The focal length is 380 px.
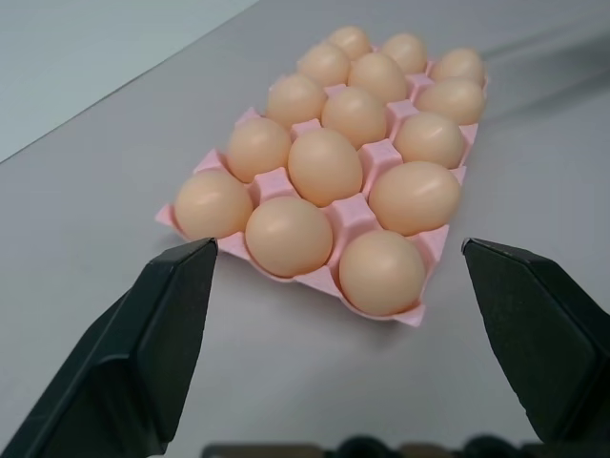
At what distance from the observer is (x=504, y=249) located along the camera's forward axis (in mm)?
89

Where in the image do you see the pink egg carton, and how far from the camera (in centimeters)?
[351, 213], 18.3 centimeters

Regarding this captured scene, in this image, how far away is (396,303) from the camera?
6.21 inches

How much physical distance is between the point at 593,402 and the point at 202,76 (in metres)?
0.332

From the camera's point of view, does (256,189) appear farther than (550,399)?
Yes

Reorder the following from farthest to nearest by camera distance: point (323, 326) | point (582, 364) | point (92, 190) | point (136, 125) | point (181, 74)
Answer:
point (181, 74) → point (136, 125) → point (92, 190) → point (323, 326) → point (582, 364)

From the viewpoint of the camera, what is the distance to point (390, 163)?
20.6 cm

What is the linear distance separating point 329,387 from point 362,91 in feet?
0.532

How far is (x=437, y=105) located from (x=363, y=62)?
0.057m

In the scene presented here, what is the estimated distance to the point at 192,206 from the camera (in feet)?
0.576

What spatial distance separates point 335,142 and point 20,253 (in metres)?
0.182

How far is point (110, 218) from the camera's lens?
0.219 metres

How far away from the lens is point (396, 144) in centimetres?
21.4

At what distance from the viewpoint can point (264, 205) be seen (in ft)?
0.557

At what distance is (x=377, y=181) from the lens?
0.197 metres

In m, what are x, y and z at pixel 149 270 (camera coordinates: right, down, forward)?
(-0.031, 0.008, 0.075)

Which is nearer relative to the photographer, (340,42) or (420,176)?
(420,176)

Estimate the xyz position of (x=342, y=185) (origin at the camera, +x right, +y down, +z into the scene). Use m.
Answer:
(0.019, -0.023, 0.195)
